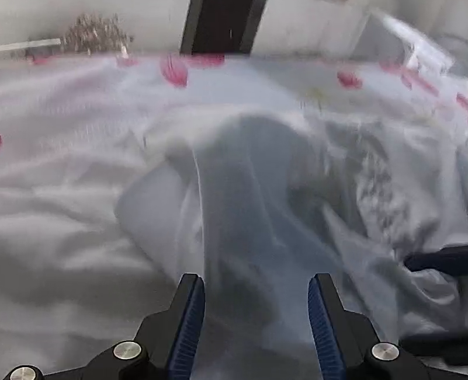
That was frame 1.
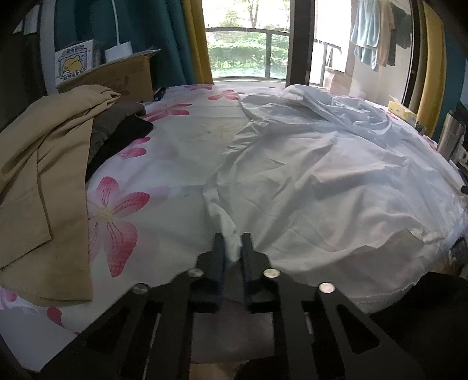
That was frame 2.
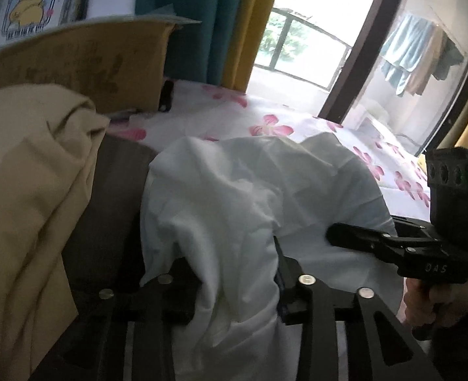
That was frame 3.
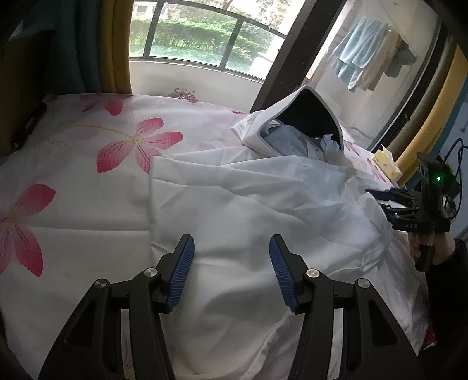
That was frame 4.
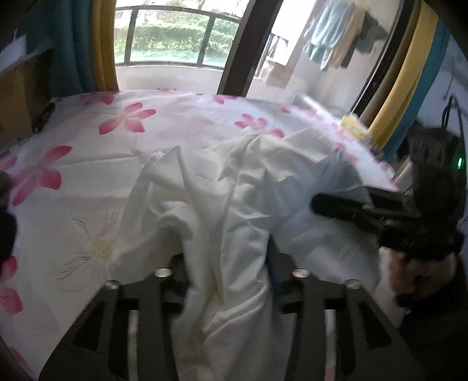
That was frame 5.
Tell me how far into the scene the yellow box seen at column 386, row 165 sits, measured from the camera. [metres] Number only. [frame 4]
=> 0.442
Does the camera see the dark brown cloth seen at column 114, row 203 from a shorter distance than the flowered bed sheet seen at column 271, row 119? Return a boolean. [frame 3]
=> True
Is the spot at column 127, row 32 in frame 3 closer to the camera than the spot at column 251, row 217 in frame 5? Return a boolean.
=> False
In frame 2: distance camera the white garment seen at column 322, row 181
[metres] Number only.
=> 0.170
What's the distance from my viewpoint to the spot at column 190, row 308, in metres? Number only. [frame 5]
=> 0.072
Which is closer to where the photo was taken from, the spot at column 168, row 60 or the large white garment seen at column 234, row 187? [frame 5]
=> large white garment seen at column 234, row 187
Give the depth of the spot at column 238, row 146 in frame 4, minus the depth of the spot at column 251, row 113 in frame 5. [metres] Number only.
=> -0.143
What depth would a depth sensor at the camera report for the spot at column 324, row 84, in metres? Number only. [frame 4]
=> 1.630
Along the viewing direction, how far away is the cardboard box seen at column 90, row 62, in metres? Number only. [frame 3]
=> 0.154
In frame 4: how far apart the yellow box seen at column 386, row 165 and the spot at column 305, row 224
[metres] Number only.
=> 0.546
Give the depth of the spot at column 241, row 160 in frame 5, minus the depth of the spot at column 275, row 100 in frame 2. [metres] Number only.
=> -0.203
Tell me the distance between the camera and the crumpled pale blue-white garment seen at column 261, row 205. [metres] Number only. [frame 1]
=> 0.147
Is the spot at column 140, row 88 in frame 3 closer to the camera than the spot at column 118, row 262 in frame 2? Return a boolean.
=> False
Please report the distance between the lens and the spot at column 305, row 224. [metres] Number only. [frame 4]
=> 0.158
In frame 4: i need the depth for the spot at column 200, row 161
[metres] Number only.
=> 0.180
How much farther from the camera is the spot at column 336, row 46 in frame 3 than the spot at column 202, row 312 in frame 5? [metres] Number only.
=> 1.402
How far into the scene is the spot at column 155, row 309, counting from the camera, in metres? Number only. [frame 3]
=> 0.062
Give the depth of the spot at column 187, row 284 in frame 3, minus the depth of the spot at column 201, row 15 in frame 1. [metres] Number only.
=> -0.292
